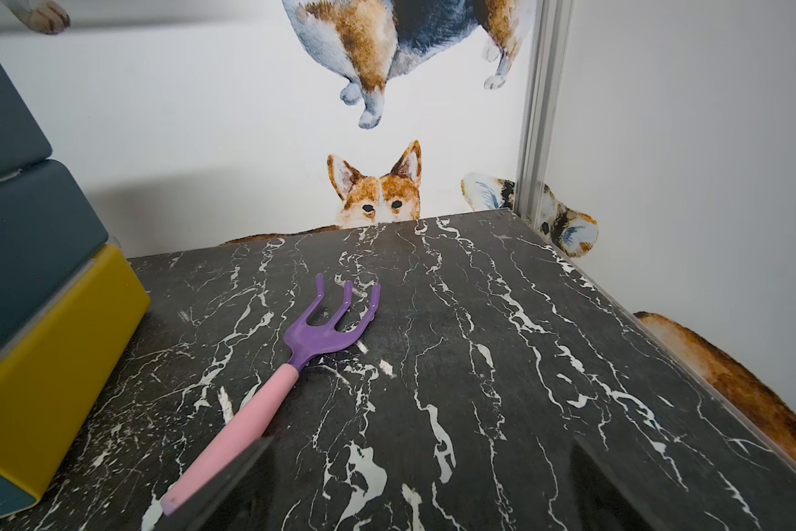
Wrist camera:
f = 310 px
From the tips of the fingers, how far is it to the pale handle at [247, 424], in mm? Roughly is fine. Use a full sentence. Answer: Distance from the claw tips to the pale handle at [247, 424] is estimated at 168 mm.
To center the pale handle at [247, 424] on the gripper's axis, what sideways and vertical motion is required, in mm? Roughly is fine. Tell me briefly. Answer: Move the gripper 120 mm left and 87 mm down.
